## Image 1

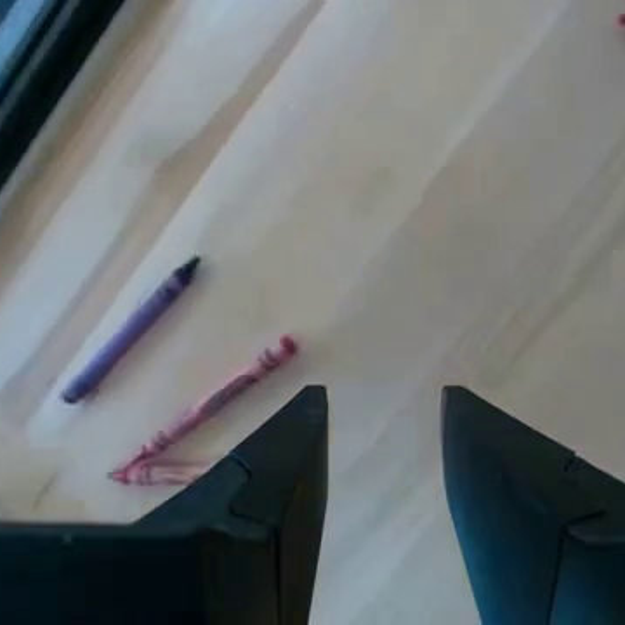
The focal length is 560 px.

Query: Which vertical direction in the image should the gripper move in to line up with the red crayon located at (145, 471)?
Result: Down.
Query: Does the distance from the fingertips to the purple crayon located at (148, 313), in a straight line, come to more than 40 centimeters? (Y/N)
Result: N.
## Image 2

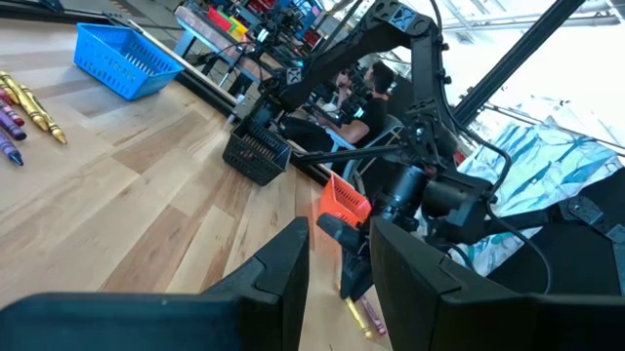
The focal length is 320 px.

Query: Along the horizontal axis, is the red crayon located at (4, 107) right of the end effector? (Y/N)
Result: N.
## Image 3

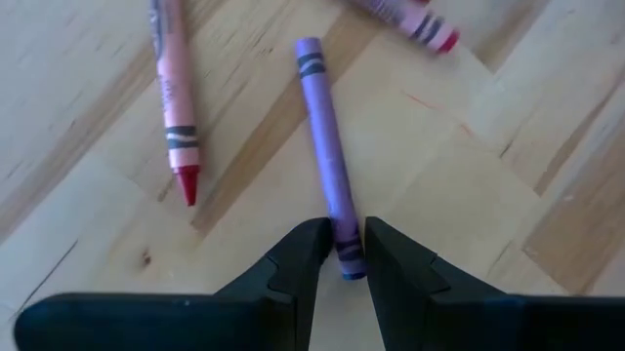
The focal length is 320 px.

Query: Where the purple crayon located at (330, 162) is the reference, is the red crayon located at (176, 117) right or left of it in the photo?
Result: Left.
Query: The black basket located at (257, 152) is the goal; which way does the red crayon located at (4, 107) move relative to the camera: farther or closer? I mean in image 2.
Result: Farther.
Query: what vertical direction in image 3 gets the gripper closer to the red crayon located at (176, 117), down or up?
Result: Up.
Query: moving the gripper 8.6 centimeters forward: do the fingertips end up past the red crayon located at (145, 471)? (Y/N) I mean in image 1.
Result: N.
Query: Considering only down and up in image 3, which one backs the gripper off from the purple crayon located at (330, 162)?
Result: Down.
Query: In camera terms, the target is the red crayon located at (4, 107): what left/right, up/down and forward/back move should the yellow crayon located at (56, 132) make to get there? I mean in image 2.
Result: Left by 3.4 centimeters / up by 2.2 centimeters / back by 1.9 centimeters.
